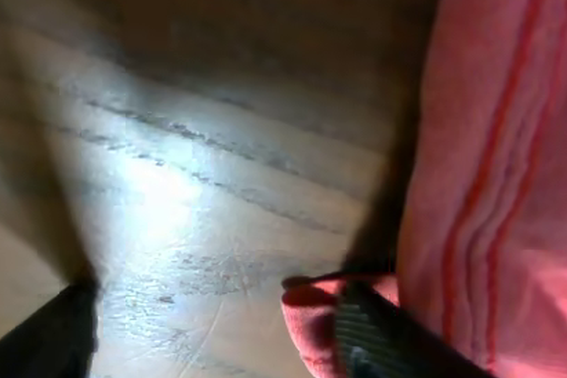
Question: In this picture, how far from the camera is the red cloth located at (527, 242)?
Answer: 7.3 cm

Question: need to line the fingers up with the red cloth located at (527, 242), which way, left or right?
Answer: right

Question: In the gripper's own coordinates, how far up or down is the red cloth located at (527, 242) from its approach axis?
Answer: up: 2.6 cm

